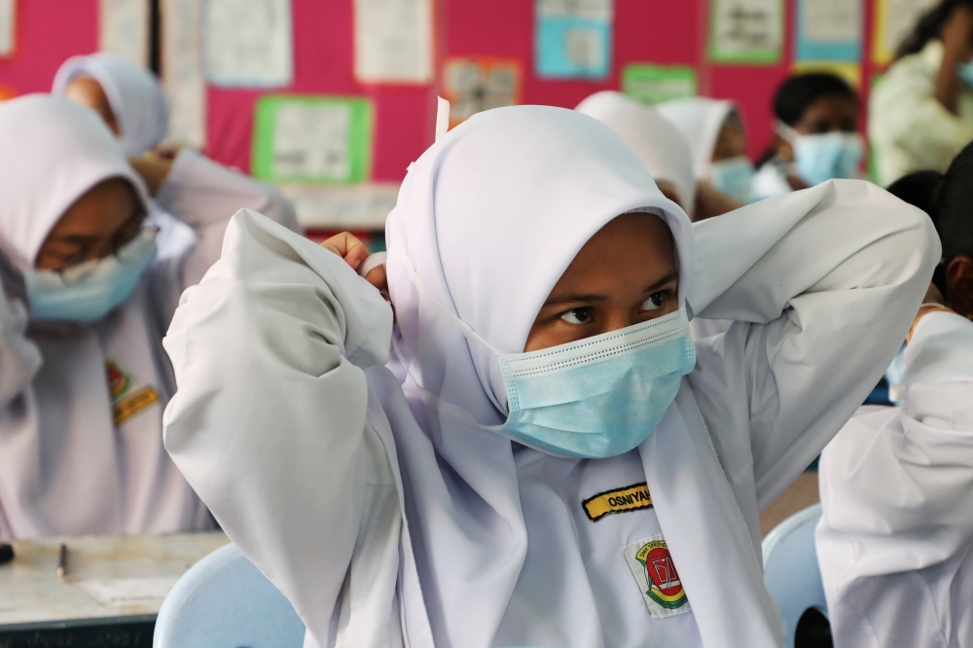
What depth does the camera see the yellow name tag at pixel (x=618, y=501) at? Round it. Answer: 119 centimetres
